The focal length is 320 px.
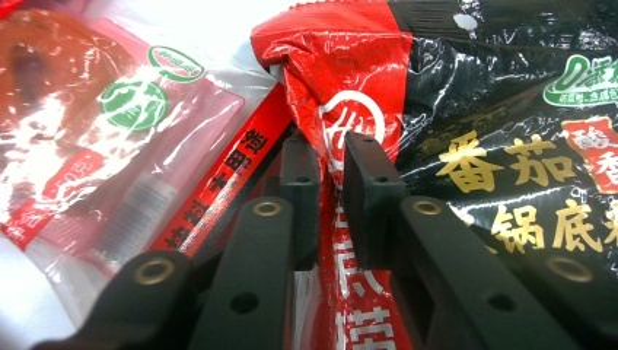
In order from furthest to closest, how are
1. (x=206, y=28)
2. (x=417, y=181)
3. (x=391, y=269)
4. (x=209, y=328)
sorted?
1. (x=206, y=28)
2. (x=417, y=181)
3. (x=391, y=269)
4. (x=209, y=328)

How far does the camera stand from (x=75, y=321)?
0.309 feet

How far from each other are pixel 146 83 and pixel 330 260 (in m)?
0.076

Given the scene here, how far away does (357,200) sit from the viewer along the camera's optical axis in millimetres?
79

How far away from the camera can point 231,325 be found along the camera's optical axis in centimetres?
4.4

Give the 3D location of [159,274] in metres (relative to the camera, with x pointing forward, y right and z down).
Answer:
(0.054, -0.026, 0.017)

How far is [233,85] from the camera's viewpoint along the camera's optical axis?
11.4 cm

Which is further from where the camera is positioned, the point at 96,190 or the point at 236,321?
the point at 96,190

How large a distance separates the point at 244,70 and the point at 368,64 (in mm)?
48

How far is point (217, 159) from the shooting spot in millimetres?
102

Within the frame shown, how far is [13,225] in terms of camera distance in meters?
0.078

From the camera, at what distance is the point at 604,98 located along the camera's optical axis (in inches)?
4.45

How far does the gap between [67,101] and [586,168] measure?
0.541 ft

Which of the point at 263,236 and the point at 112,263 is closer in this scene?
the point at 263,236

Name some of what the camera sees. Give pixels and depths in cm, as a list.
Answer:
- red-and-black sauce packet [502,146]: 10.9 cm

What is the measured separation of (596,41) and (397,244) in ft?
0.424

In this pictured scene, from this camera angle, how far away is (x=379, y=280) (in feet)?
0.275

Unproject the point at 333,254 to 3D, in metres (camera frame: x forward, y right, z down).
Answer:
(0.088, 0.007, 0.022)
